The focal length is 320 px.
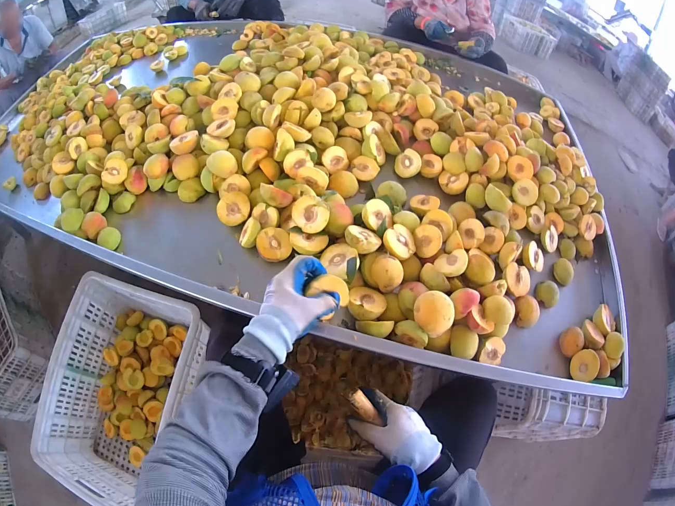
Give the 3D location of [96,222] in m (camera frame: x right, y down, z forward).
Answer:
(-0.485, -0.066, 0.516)

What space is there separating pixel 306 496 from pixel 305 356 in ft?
1.550

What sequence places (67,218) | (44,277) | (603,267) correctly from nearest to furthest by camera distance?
(67,218) < (603,267) < (44,277)

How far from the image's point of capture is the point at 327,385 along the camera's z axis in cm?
69.3

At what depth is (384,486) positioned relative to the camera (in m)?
0.321

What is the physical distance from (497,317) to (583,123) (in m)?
2.408

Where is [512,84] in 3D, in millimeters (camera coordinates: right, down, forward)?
(713, -673, 1019)

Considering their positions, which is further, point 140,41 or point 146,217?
point 140,41

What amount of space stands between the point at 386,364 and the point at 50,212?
3.027 ft

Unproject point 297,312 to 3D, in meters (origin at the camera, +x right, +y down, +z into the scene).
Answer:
(-0.048, 0.071, 0.378)

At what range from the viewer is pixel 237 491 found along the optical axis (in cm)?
29.8

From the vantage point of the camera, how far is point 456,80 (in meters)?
0.964

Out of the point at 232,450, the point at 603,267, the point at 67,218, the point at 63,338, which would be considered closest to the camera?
the point at 232,450

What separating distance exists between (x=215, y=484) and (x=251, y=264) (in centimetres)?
36.8

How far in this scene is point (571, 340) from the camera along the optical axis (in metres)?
0.488

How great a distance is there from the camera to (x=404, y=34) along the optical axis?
3.735 ft

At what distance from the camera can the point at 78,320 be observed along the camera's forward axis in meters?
0.588

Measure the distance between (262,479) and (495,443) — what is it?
82.4cm

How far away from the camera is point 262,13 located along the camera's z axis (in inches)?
49.00

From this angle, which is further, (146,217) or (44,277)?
(44,277)

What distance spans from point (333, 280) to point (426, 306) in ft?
0.452

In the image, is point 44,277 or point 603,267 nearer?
point 603,267

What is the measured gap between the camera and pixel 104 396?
2.089 feet
